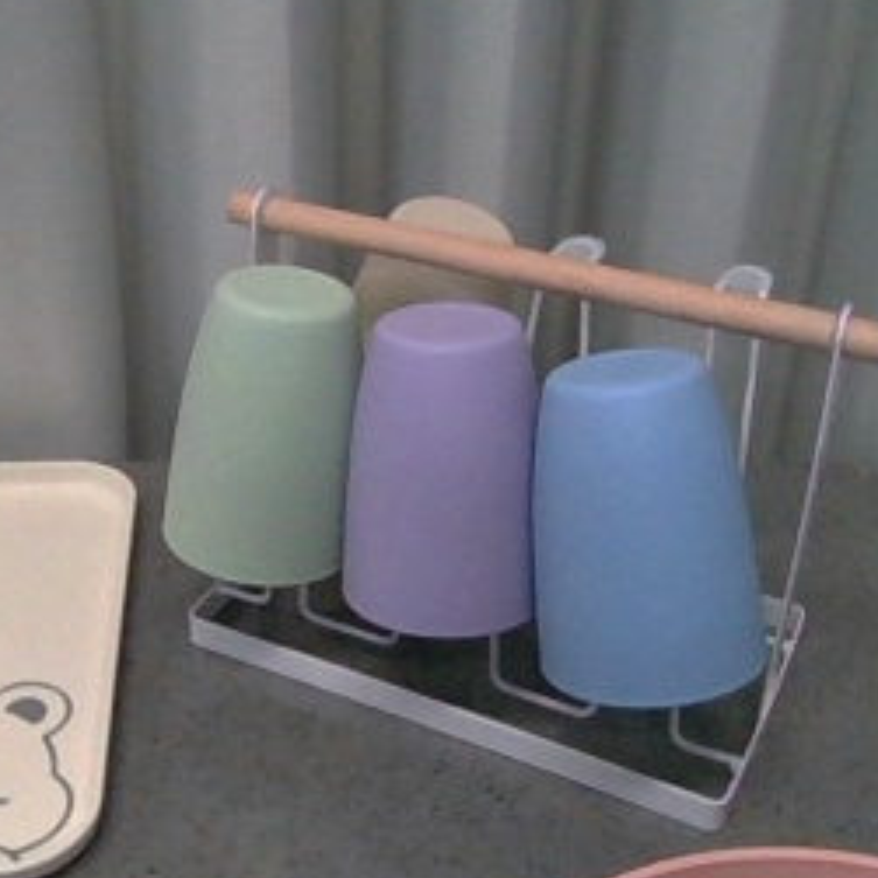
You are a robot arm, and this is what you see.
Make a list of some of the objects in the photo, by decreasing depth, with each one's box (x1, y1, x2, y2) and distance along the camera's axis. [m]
beige cup: [353, 196, 514, 339], 0.557 m
green cup: [164, 262, 360, 588], 0.518 m
purple cup: [343, 301, 539, 640], 0.478 m
blue cup: [532, 350, 770, 710], 0.455 m

